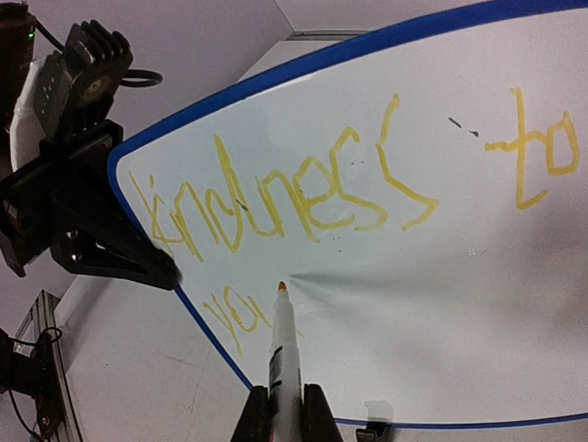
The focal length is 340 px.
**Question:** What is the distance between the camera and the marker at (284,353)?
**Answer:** Roughly 10.8cm from the viewpoint.

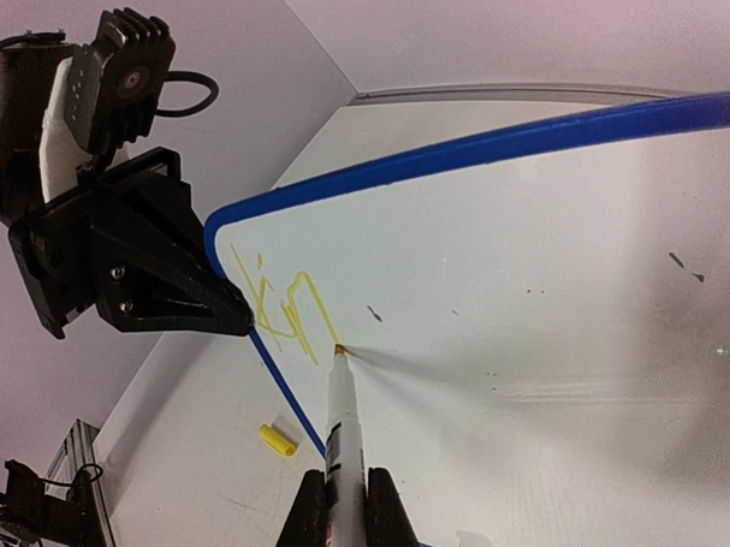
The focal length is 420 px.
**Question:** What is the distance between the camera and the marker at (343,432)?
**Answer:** Roughly 10.4cm from the viewpoint.

